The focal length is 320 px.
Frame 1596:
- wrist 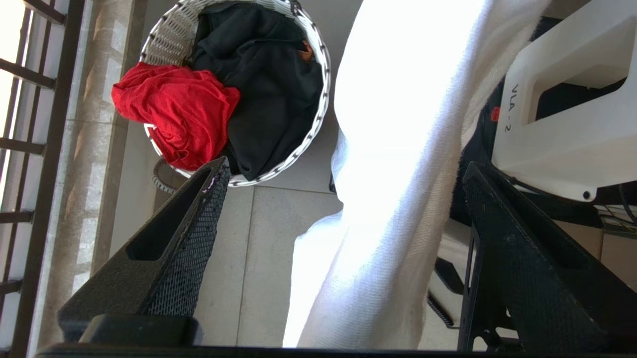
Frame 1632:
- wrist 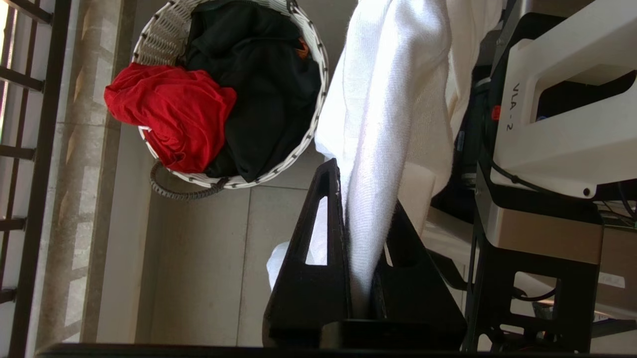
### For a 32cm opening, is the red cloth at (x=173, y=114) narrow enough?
yes

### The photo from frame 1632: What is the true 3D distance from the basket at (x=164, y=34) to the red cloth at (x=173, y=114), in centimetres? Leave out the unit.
19.5

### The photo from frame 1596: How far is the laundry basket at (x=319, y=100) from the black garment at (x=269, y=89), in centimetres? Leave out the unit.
10.0

